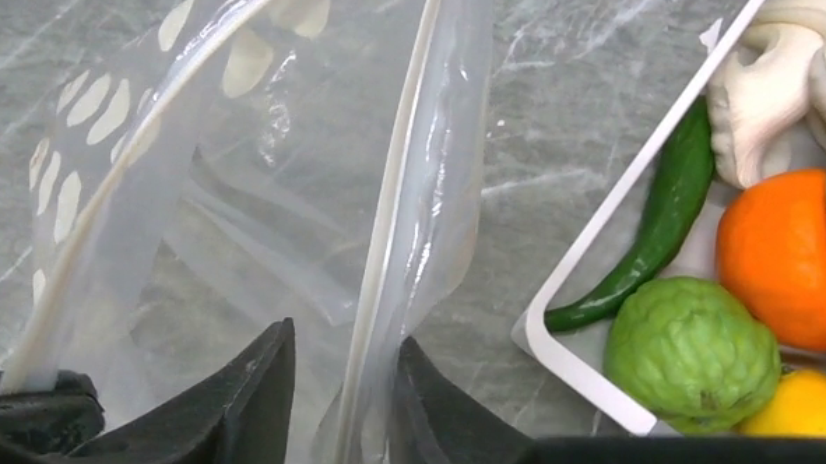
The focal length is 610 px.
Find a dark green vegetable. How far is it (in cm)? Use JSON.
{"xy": [684, 174], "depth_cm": 30.5}
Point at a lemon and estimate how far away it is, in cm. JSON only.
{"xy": [808, 410], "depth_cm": 26.1}
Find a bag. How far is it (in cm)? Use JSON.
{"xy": [256, 165], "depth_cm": 34.9}
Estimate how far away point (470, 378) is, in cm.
32.1
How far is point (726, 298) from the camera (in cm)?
26.4
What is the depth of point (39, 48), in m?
0.37
